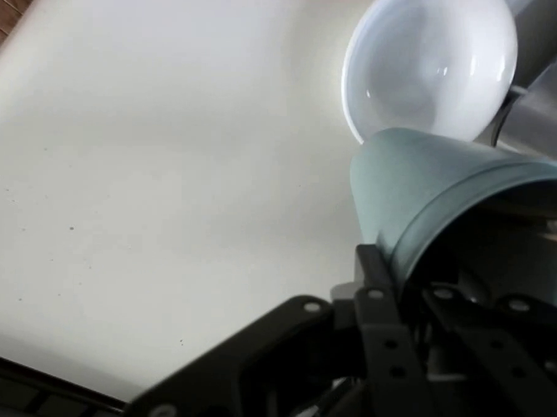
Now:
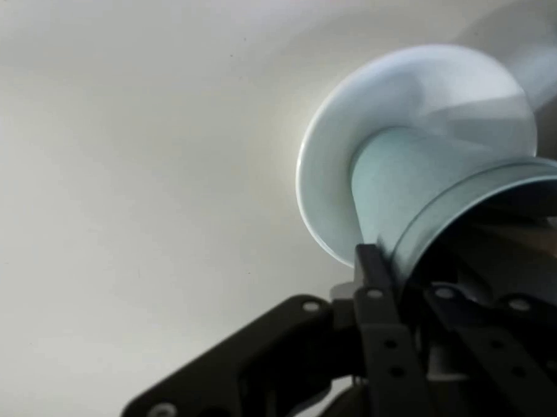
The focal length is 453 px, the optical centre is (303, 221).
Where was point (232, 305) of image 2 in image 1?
[287, 216]
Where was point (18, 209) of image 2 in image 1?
[116, 147]
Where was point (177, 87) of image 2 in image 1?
[239, 29]
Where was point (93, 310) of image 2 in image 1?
[177, 233]
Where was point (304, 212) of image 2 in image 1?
[348, 118]
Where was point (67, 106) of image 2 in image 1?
[155, 52]
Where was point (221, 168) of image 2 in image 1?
[275, 94]
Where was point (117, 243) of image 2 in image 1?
[195, 169]
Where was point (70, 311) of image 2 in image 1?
[158, 236]
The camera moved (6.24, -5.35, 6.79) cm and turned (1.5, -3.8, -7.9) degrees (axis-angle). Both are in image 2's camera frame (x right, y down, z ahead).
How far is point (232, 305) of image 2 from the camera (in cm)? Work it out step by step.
Match in image 1: (287, 216)
Lens distortion: small
With the camera's turn undone = (287, 216) rotated by (-1.5, 3.8, 7.9) degrees = (317, 228)
Shift in x = 317 - 232 = 85 px
Pixels from centre = 317 - 303 = 14 px
Depth = (focal length × move right - pixels from centre × move ahead) / shift = (453 × 6.24 - 14 × 6.79) / 85 = (2826.72 - 95.06) / 85 = 2731.66 / 85 = 32.1 cm
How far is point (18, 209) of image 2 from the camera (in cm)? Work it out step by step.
Match in image 1: (116, 147)
Lens distortion: small
With the camera's turn undone = (116, 147) rotated by (-1.5, 3.8, 7.9) degrees = (162, 138)
Shift in x = 162 - 18 = 144 px
Pixels from centre = 162 - 303 = -141 px
Depth = (focal length × move right - pixels from centre × move ahead) / shift = (453 × 6.24 - (-141) × 6.79) / 144 = (2826.72 - (-957.39)) / 144 = 3784.11 / 144 = 26.3 cm
